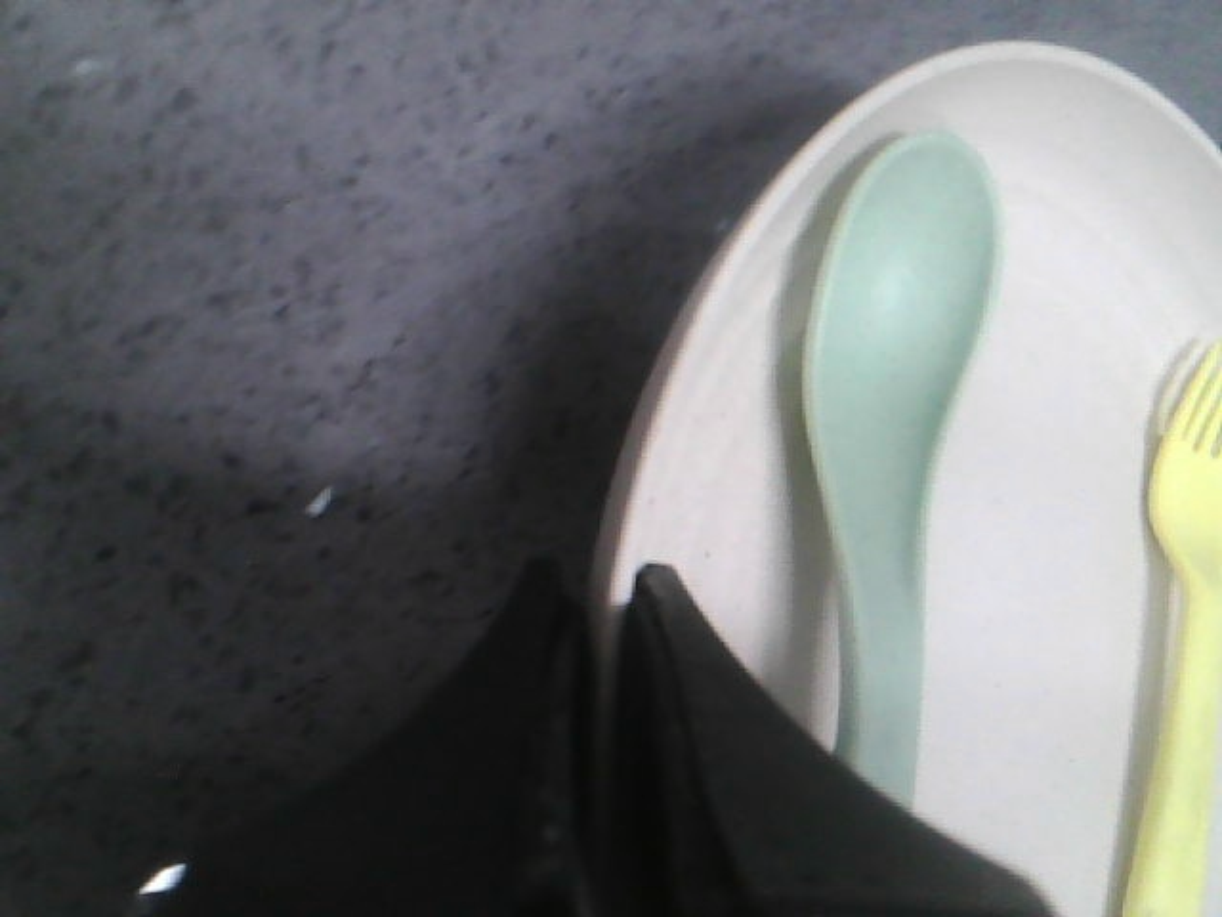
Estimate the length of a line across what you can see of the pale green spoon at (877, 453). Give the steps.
True size ≈ 10.1 cm
Endpoints: (842, 679), (927, 133)
Apparent size = √((927 − 842)² + (679 − 133)²) = 553 px
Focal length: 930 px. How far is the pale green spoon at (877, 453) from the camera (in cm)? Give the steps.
Distance from the camera = focal length × true size / apparent size = 930 × 10.1 / 553 = 17.0 cm
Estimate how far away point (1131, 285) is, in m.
0.214
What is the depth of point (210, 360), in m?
0.134
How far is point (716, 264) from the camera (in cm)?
14.0
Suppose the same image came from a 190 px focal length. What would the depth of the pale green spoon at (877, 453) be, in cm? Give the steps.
Distance from the camera = focal length × true size / apparent size = 190 × 10.1 / 553 = 3.5 cm
